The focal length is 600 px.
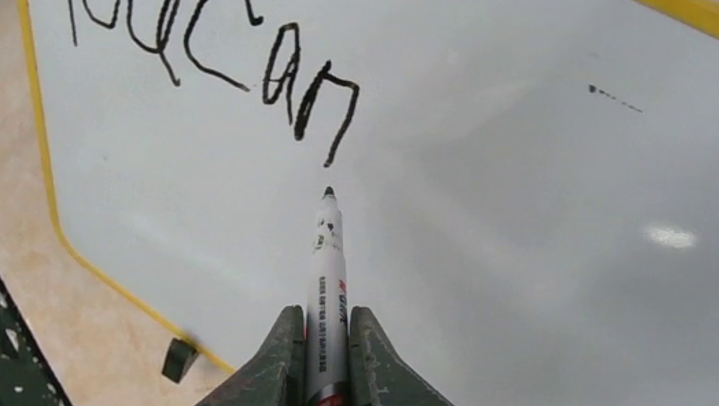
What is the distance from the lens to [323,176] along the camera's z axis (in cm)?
23.2

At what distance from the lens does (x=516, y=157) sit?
0.180m

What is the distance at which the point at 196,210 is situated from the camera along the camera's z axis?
0.959ft

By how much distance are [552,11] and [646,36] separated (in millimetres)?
24

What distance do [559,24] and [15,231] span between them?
0.414m

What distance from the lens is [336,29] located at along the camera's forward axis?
0.636 ft

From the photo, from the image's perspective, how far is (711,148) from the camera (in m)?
0.148

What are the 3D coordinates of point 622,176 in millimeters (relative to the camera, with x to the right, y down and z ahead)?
(72, -7, 164)

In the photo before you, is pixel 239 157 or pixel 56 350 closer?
pixel 239 157

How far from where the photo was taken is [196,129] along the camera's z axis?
25.9cm

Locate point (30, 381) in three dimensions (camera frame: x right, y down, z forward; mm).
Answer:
(-233, 126, 405)

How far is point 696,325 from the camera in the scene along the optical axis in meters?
0.175

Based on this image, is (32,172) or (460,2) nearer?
(460,2)

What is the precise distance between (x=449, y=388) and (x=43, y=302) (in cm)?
31.0

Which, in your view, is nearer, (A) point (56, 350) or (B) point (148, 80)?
(B) point (148, 80)

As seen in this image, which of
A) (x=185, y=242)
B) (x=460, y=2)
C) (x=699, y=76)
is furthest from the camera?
(x=185, y=242)

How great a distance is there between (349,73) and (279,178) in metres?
0.065

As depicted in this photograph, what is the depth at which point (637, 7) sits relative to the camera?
14.3 cm

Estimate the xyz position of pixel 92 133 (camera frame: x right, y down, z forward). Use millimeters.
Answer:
(-137, -35, 303)

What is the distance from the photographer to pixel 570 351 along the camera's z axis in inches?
8.19

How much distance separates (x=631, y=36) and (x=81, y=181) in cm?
29.6

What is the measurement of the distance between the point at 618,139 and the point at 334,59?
0.304 ft

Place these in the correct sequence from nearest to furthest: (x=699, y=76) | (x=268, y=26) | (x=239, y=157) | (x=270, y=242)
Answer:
(x=699, y=76) → (x=268, y=26) → (x=239, y=157) → (x=270, y=242)
